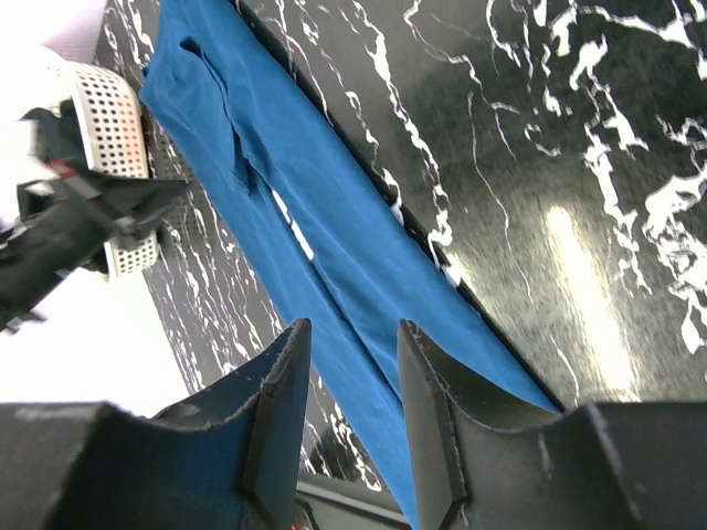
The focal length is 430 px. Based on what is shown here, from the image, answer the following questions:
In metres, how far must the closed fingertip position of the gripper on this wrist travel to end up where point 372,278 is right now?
0.205

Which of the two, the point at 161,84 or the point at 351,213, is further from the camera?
the point at 161,84

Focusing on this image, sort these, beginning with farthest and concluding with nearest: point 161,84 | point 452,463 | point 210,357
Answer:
point 210,357 → point 161,84 → point 452,463

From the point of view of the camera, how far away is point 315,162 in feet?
1.191

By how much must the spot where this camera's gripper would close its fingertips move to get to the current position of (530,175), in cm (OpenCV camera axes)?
(10.0, -7.3, 9.6)

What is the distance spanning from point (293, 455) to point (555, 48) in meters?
0.225

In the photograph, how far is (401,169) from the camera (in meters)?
0.311

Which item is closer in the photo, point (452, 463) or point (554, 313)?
point (452, 463)

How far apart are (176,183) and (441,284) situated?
33.0 cm

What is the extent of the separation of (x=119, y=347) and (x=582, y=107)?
34.22 inches

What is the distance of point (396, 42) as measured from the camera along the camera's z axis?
0.933 feet

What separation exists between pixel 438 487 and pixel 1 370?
89.1 centimetres

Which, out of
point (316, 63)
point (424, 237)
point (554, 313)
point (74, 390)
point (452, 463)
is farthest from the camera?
point (74, 390)

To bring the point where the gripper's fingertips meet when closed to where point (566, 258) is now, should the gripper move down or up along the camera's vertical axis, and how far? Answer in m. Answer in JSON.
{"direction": "up", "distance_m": 0.026}

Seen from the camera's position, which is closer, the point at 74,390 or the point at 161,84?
the point at 161,84

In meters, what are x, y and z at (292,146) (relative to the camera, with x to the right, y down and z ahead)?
(-0.058, -0.108, 0.379)

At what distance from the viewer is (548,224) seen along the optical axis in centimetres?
24.5

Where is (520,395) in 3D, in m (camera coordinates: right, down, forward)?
(0.106, 0.082, 0.281)

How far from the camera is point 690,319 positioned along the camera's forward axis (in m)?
0.208

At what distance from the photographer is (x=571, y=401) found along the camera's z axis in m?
0.266

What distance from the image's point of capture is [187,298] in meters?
0.702

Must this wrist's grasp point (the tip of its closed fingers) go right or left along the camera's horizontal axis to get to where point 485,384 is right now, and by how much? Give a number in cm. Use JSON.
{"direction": "right", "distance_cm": 2.8}

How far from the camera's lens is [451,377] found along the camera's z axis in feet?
0.300

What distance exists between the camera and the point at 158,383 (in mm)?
858

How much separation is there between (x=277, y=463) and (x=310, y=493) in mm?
553

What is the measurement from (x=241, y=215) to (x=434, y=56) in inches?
11.14

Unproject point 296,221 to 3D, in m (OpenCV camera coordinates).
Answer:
(-0.057, -0.045, 0.404)
